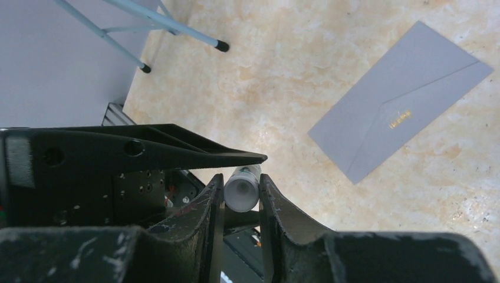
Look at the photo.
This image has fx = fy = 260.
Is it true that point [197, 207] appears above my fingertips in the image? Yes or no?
No.

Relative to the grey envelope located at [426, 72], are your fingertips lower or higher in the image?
Lower.

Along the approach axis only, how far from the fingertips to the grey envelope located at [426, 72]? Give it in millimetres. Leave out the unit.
214

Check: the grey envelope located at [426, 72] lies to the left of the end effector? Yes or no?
No.

